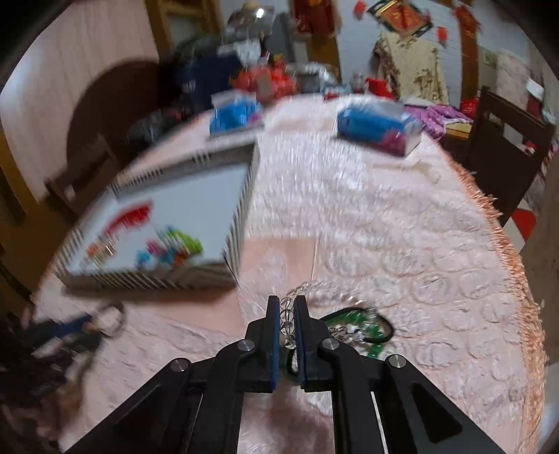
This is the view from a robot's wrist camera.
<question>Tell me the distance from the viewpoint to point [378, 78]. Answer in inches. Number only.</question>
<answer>70.8</answer>
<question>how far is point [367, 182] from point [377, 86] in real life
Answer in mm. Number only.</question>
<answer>1625</answer>
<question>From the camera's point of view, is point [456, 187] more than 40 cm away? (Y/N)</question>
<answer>N</answer>
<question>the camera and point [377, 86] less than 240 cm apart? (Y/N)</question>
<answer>Y</answer>
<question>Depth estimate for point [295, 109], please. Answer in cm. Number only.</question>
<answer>53.7</answer>
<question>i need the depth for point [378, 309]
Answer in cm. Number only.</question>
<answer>13.9</answer>
